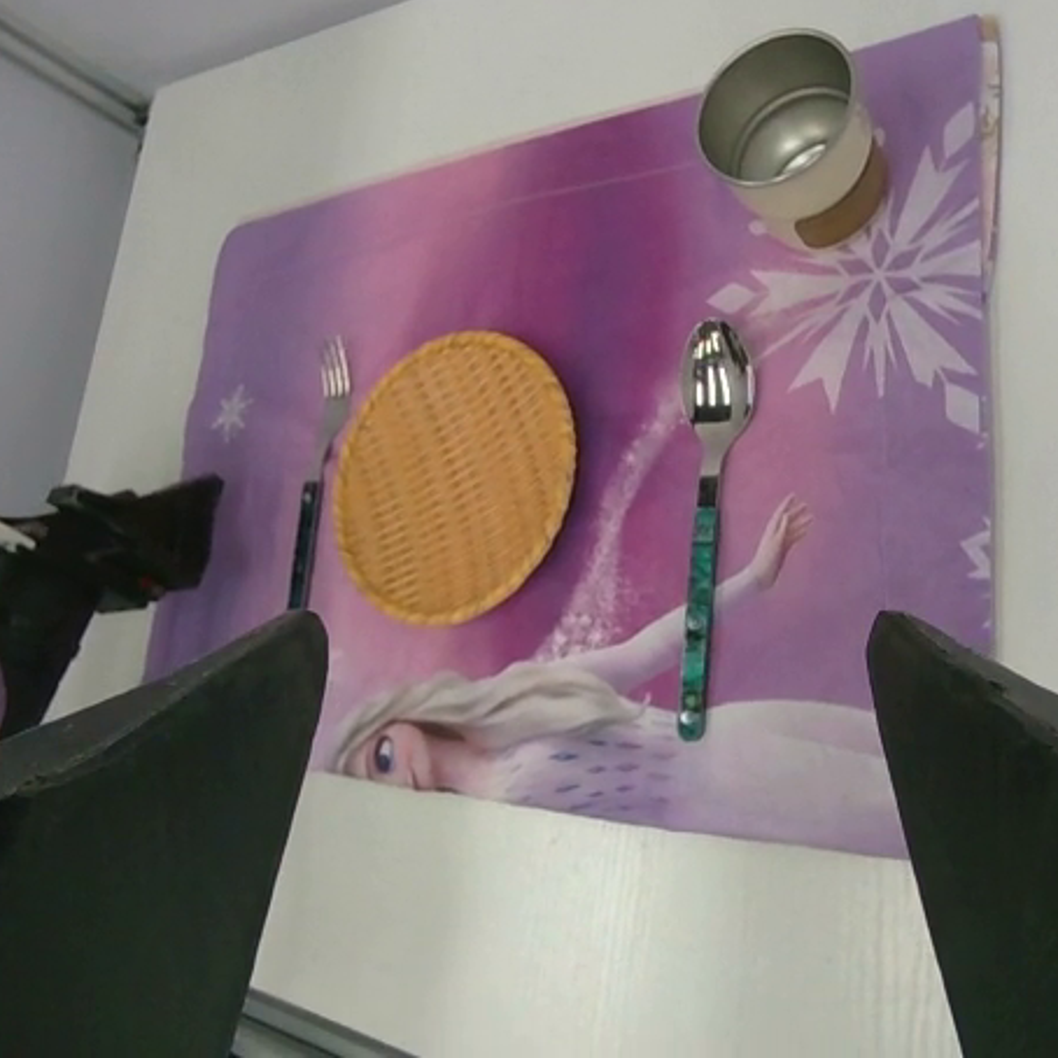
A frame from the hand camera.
Q1. narrower than 0.03 m, the cup?
A1. no

Q2. Which has the larger distance to the camera, the cup or the placemat near (588, 241)?
A2. placemat

Q3. Camera-to-printed white snowflake near (884, 290) range? I need it in metres.
A3. 0.452

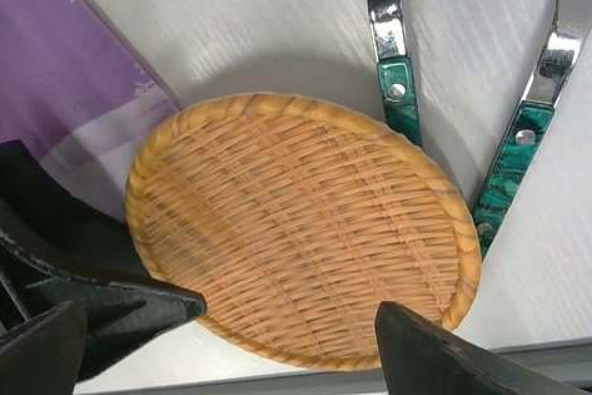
Q4. narrower than 0.23 m, the basket?
A4. yes

Q5. Camera-to-basket range? I need it in metres.
A5. 0.238

